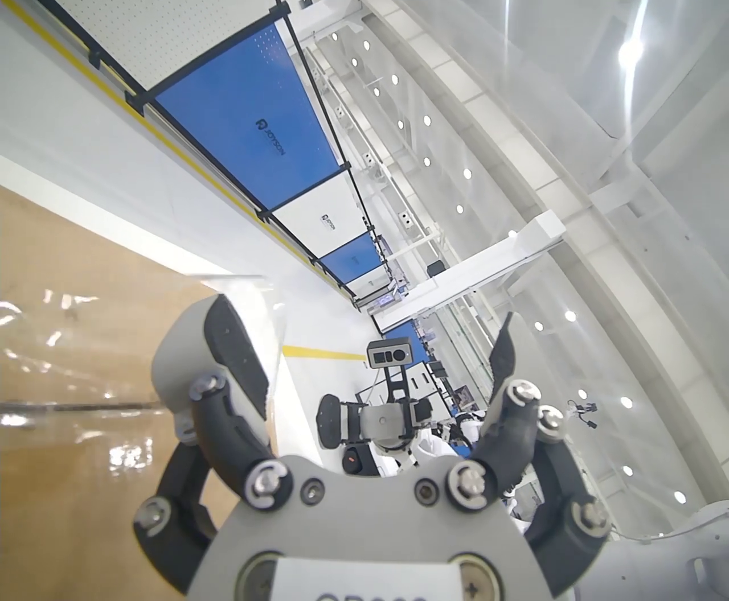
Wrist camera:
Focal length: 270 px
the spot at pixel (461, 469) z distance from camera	63 millimeters
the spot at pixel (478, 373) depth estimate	6432 millimeters
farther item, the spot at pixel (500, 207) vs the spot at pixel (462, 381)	the spot at pixel (462, 381)
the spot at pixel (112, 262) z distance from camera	167 millimeters
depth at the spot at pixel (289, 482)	60 millimeters
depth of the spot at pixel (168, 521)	62 millimeters
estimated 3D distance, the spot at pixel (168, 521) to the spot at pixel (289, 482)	33 millimeters
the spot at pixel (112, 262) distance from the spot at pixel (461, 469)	224 millimeters
